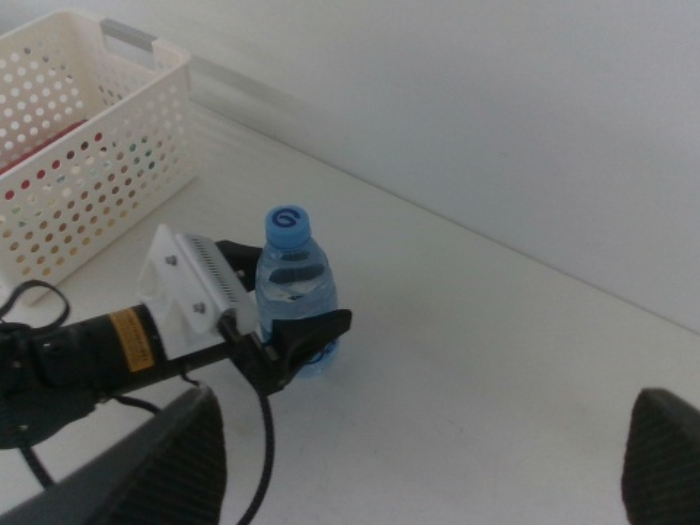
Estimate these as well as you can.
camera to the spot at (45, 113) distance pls 745 mm.
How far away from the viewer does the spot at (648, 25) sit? 462 mm.
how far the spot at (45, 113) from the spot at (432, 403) 529 mm.
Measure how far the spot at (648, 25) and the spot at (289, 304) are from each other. 326 mm.
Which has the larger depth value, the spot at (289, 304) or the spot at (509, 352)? The spot at (509, 352).
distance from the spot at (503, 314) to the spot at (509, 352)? 44 mm.
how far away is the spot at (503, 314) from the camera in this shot 618 mm.
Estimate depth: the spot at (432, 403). 549 mm.
